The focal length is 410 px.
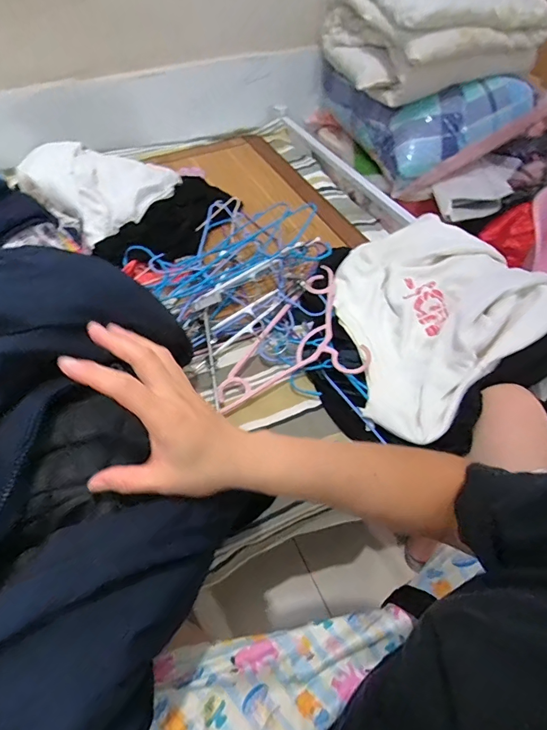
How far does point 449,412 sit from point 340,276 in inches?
14.46

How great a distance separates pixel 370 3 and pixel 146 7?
0.696 m

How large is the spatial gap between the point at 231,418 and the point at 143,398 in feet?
1.356

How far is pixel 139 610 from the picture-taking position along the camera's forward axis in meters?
0.301

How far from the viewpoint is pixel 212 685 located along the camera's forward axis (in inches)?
17.14

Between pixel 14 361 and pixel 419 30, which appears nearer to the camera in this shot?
pixel 14 361

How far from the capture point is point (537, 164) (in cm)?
147.2

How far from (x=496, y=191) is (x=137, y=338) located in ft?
4.381

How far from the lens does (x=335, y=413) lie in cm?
70.9

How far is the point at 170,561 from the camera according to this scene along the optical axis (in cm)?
31.2

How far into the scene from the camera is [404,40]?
110.7 cm

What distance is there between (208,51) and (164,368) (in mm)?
1575

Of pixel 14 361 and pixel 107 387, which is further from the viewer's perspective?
pixel 14 361

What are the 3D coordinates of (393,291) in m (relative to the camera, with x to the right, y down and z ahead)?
(0.240, -0.147, 0.826)

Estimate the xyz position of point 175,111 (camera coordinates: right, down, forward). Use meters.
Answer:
(-0.378, -0.977, 1.587)

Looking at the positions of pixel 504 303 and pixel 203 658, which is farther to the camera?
pixel 504 303

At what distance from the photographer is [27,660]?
0.878 feet

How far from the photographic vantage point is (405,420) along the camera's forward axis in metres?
0.657

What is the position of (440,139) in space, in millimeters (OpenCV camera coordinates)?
(498, -671, 1226)

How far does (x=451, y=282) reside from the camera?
31.85 inches

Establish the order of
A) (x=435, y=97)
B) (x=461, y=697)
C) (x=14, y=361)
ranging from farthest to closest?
(x=435, y=97) > (x=14, y=361) > (x=461, y=697)

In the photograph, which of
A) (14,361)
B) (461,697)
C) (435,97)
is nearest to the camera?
(461,697)

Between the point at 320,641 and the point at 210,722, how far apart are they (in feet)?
0.456
